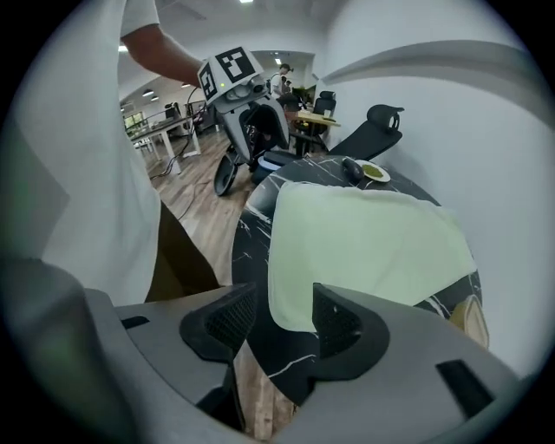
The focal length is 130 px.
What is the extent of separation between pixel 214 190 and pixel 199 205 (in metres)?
0.259

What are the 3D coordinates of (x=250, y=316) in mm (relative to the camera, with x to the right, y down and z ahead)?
(-25, 74, 86)

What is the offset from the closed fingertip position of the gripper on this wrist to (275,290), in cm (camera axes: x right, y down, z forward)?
(-0.4, 4.7, 6.8)

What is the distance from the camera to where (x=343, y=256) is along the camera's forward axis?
0.687 feet

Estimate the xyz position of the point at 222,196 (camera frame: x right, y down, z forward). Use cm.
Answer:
(-69.2, -27.5, 140.2)

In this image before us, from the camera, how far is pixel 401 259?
20.8cm

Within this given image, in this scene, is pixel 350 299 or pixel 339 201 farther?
pixel 339 201

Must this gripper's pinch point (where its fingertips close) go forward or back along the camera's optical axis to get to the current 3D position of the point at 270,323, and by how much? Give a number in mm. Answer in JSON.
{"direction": "forward", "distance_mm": 39}

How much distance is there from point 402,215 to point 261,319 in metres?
0.418

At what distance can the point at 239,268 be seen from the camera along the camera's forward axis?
0.635 feet

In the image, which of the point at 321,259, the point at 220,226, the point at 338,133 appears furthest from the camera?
the point at 338,133

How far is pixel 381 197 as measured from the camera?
319 millimetres

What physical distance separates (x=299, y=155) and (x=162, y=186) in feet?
6.782

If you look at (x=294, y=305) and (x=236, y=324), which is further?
(x=294, y=305)

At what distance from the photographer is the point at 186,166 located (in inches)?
76.07

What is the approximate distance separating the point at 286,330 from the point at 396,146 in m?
1.234

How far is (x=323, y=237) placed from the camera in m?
0.234

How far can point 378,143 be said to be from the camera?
0.530 meters

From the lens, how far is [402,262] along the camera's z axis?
0.669ft

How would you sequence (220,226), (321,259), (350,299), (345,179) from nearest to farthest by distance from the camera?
1. (350,299)
2. (321,259)
3. (345,179)
4. (220,226)

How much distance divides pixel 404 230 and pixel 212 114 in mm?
480

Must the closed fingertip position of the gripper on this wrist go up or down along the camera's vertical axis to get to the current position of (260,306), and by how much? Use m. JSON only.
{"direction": "down", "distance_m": 0.065}

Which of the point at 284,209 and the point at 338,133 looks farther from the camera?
the point at 338,133

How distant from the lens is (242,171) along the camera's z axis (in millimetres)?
1761

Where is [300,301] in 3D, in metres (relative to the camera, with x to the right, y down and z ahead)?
(0.024, 0.113, 0.165)

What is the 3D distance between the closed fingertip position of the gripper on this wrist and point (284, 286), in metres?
0.085

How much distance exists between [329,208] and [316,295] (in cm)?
22.0
